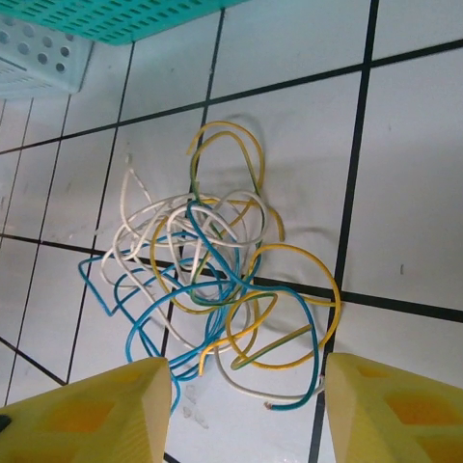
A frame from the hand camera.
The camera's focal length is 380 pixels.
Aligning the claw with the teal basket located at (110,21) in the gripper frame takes 8.9 centimeters to the left and 8.8 centimeters up.
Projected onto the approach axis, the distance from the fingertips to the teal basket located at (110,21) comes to 22.5 centimeters.
